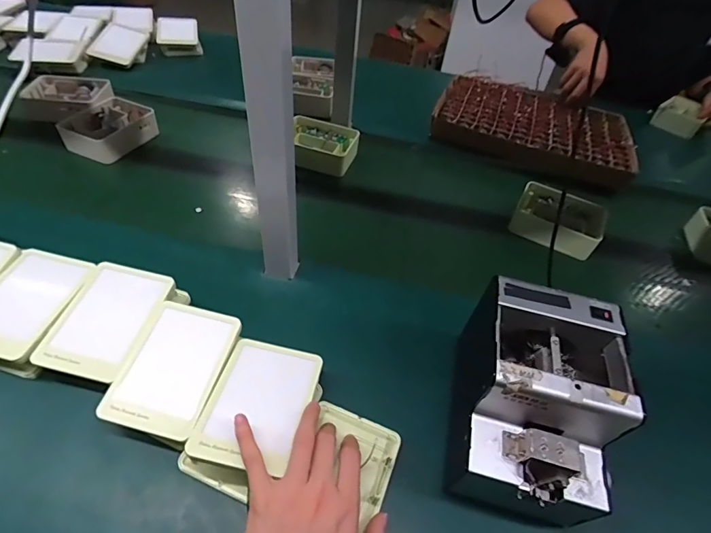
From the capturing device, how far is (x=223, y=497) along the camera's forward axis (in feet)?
1.278

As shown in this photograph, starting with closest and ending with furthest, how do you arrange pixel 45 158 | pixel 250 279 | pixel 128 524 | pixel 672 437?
pixel 128 524 → pixel 250 279 → pixel 45 158 → pixel 672 437

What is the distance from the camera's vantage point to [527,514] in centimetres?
40.1

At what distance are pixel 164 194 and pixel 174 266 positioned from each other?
0.570 ft

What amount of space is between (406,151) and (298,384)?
586 mm

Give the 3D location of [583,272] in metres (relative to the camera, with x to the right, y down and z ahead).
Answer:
(0.420, 0.012, 0.741)

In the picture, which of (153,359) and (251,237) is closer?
(153,359)

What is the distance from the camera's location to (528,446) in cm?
35.2

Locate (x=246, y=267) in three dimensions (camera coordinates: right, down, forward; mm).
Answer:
(-157, 1, 580)

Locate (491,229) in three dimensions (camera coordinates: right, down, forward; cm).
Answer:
(24.0, -6.6, 71.3)

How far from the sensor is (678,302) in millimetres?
669

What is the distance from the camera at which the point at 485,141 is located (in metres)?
0.833

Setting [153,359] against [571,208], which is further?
[571,208]

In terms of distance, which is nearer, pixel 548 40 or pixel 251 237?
pixel 251 237

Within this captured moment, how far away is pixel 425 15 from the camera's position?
7.116ft

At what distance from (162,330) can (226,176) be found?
0.358 meters

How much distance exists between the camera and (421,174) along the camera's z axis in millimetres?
905

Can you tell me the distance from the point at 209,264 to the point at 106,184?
27.5cm

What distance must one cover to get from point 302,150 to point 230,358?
44.4cm

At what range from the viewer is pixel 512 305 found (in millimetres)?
391

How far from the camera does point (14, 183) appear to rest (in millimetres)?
641

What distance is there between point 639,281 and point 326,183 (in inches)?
22.83

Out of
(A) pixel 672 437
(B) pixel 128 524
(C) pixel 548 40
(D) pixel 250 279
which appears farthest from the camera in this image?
(C) pixel 548 40
